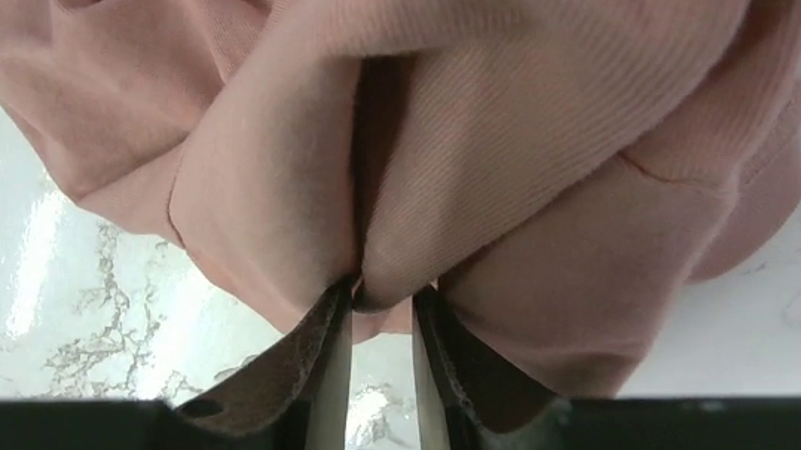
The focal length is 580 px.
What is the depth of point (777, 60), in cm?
7.8
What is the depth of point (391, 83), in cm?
10.3
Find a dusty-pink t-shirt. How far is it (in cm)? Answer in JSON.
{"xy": [540, 21], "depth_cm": 7.6}
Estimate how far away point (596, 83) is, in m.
0.078
